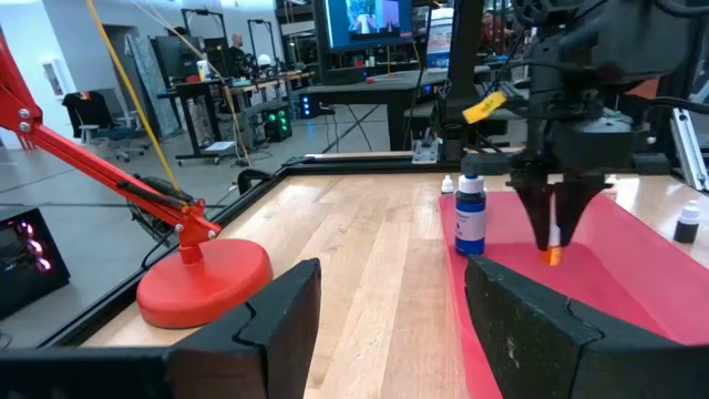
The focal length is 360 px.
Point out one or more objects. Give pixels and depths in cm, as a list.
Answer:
- blue bottle (471, 214): 41.4 cm

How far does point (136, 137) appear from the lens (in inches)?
146.36

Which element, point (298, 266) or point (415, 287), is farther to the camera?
point (415, 287)

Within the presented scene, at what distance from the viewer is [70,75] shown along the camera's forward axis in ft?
11.975

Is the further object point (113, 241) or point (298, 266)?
point (113, 241)

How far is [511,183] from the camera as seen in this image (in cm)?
35.4

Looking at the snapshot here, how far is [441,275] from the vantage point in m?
0.402

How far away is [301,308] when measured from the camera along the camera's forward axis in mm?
81

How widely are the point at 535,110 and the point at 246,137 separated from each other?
3.452 meters

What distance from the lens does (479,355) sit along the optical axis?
0.294 meters

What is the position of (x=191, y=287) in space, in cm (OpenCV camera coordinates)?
(-17.6, 9.0, 37.9)

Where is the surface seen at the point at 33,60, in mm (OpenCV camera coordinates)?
(-3189, -1407, 3502)

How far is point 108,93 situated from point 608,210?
178.20 inches

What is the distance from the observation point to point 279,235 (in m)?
0.534

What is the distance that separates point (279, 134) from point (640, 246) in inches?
141.07

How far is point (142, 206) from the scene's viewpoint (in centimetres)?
37.7

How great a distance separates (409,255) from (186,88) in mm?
3380

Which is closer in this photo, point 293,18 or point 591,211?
point 591,211
